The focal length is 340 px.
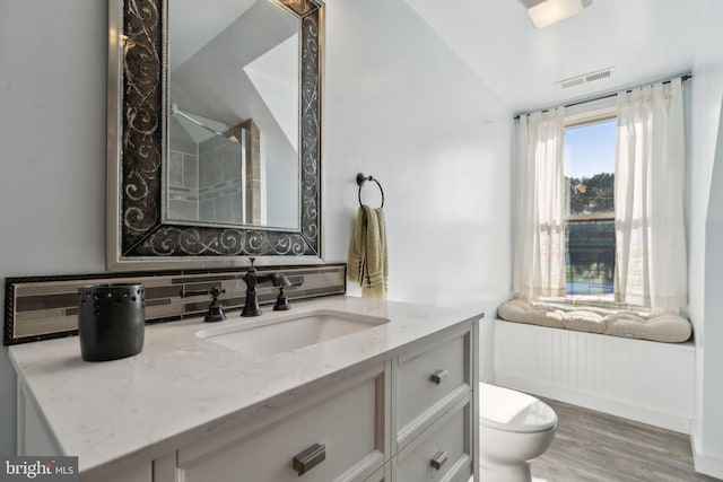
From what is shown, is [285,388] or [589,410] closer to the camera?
[285,388]

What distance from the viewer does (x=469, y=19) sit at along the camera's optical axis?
1.95 metres

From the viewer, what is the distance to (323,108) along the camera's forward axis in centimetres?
139

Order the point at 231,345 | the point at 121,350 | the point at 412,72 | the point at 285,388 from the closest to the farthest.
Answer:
the point at 285,388
the point at 121,350
the point at 231,345
the point at 412,72

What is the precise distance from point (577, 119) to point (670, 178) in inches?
34.6

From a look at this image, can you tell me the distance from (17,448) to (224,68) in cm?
108

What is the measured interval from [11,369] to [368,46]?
1.68 metres

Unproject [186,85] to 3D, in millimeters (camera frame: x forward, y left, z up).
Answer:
(987, 501, 448)

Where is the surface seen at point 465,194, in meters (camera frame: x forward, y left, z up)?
(2.45, -0.74, 0.33)

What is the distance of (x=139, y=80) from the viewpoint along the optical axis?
2.88ft

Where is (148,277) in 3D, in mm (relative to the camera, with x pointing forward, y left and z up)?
(885, 548, -93)

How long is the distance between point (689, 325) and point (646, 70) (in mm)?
1821

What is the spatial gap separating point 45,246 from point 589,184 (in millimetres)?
3538

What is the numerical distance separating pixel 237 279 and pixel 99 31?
72cm

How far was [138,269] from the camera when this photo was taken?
0.87m

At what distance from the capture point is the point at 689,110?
2.50m

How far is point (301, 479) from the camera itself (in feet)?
1.86

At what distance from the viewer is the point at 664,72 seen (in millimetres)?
2510

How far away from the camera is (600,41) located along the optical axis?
6.99ft

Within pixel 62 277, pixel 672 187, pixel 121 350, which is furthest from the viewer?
pixel 672 187

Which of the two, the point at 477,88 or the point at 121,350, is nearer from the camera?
the point at 121,350

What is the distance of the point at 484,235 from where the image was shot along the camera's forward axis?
2.70 metres

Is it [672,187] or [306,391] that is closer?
[306,391]
